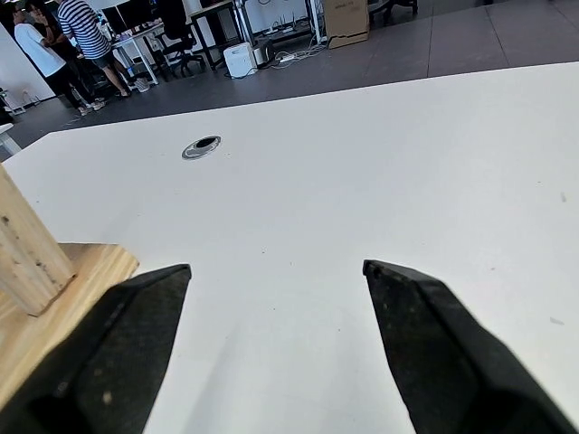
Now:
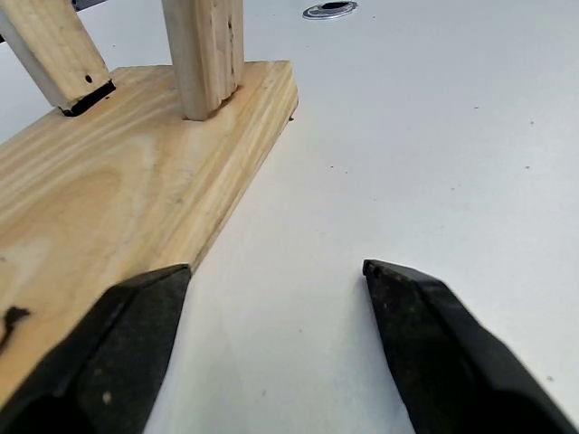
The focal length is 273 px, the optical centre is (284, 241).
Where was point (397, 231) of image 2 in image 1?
[212, 373]
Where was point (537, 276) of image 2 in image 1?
[281, 397]
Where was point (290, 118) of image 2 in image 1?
hidden
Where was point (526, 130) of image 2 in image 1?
[302, 267]
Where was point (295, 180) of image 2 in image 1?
hidden
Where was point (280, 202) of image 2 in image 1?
hidden
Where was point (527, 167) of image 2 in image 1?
[296, 302]
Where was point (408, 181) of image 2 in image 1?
[227, 325]
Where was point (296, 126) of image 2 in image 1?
hidden
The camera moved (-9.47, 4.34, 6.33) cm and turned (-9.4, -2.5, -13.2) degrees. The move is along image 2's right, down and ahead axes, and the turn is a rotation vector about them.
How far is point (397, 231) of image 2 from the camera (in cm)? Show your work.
Same point in image 1: (212, 373)
Lens distortion: small
Without the rotation = (212, 373) rotated by (9.4, 2.5, 13.2) degrees = (207, 304)
Disparity in x = 207 - 397 = -190 px
Pixels from centre = 207 - 284 = -77 px
Depth = (focal length · move right - pixels from centre · move ahead) / disparity = (273 · (-9.47) - (-77) · 6.33) / (-190) = (-2585.31 - (-487.41)) / (-190) = -2097.9 / (-190) = 11.0 cm
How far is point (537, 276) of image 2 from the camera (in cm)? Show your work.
Same point in image 1: (281, 397)
Lens distortion: small
Without the rotation = (281, 397) rotated by (9.4, 2.5, 13.2) degrees = (265, 339)
Disparity in x = 265 - 537 = -272 px
Pixels from centre = 265 - 284 = -19 px
Depth = (focal length · move right - pixels from centre · move ahead) / disparity = (273 · (-9.47) - (-19) · 6.33) / (-272) = (-2585.31 - (-120.27)) / (-272) = -2465.04 / (-272) = 9.1 cm
